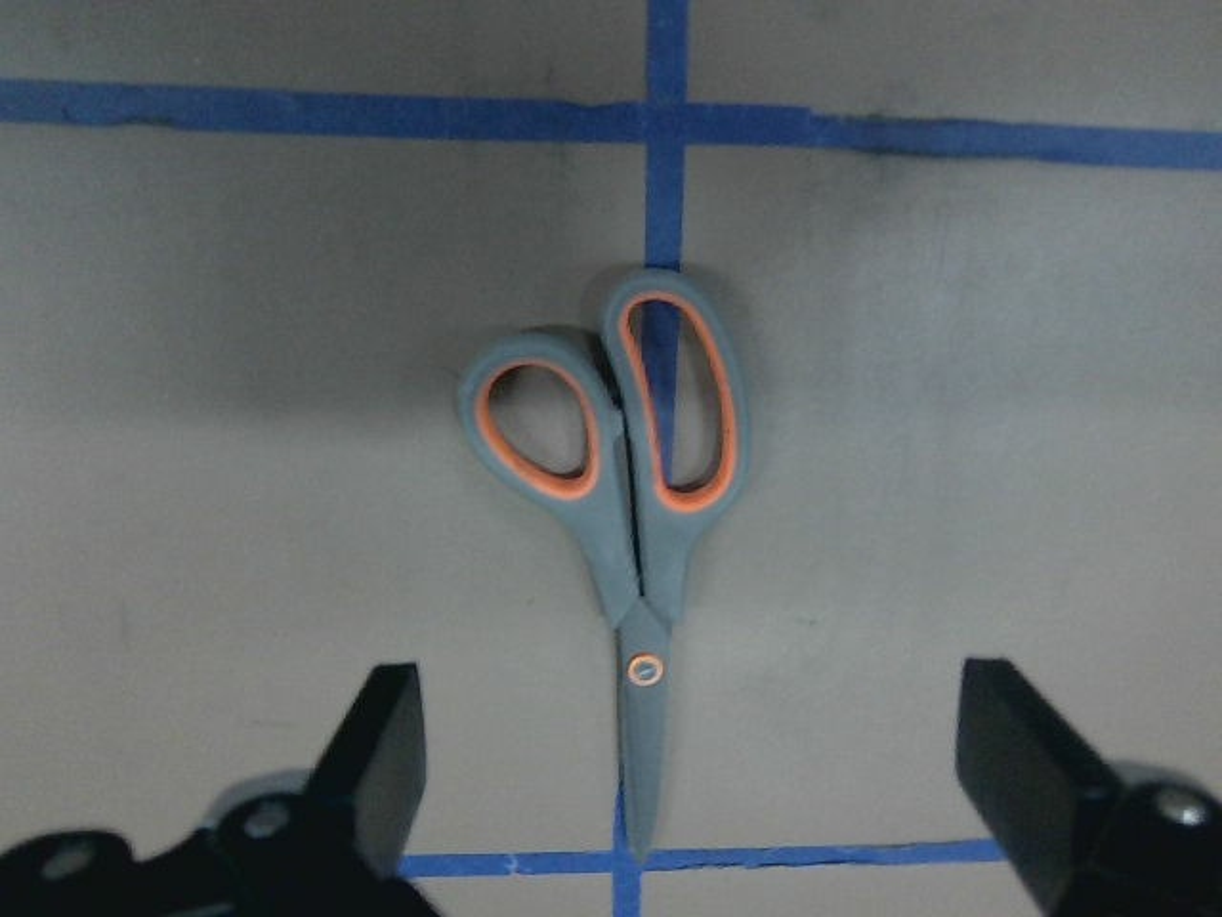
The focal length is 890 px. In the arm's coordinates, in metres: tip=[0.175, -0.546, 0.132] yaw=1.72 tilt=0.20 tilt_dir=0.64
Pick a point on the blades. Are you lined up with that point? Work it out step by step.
Blades: pixel (640, 744)
Spot straight below the gripper: (637, 451)
Error right in the image ≈ -0.001 m
Error up in the image ≈ -0.108 m
Image right, in the arm's axes = (cos(yaw), sin(yaw)) = (cos(1.72), sin(1.72)) = (-0.149, 0.989)
Image up, in the arm's axes = (-sin(yaw), cos(yaw)) = (-0.989, -0.149)
Move = error right * image right + error up * image up = -0.001 * (-0.149, 0.989) + (-0.108) * (-0.989, -0.149) = (0.107, 0.015) m
Goal = tip + move = (0.175, -0.546) + (0.107, 0.015) = (0.282, -0.531) m
Length of the move = sqrt(0.107^2 + 0.015^2) = 0.108 m
Lined up (within 0.02 m)? 0.108 >= 0.02, so no
